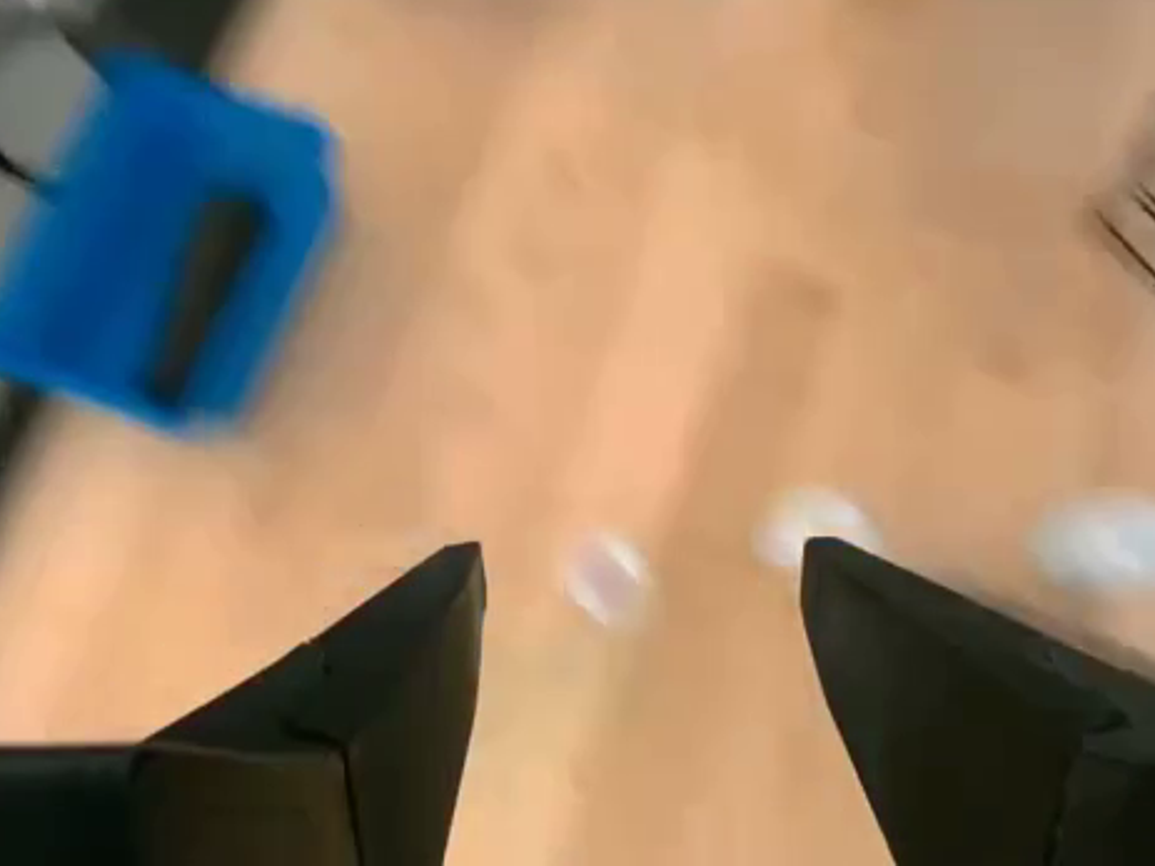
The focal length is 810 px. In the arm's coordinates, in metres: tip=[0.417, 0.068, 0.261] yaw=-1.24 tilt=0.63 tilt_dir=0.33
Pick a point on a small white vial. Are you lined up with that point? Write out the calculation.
Small white vial: pixel (604, 575)
Going straight down, the gripper lands at: (597, 633)
Error right in the picture ≈ 0.003 m
Error up in the picture ≈ 0.025 m
Picture right, in the arm's axes = (cos(yaw), sin(yaw)) = (cos(-1.24), sin(-1.24)) = (0.325, -0.946)
Picture up, in the arm's axes = (-sin(yaw), cos(yaw)) = (0.946, 0.325)
Move = error right · picture right + error up · picture up = 0.003 · (0.325, -0.946) + 0.025 · (0.946, 0.325) = (0.025, 0.005) m
Target = tip + move = (0.417, 0.068) + (0.025, 0.005) = (0.442, 0.073) m
Distance to move = √(0.025² + 0.005²) = 0.025 m
Lined up (within 0.02 m)? 0.025 ≥ 0.02, so no
